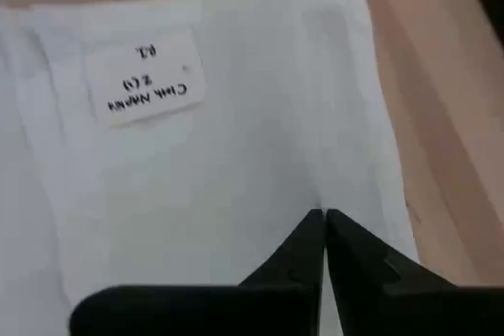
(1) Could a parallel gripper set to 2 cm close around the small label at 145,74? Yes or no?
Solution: No.
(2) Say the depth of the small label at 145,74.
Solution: Somewhere near 15.0 cm.
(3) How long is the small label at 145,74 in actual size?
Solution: Roughly 5.4 cm at its longest.
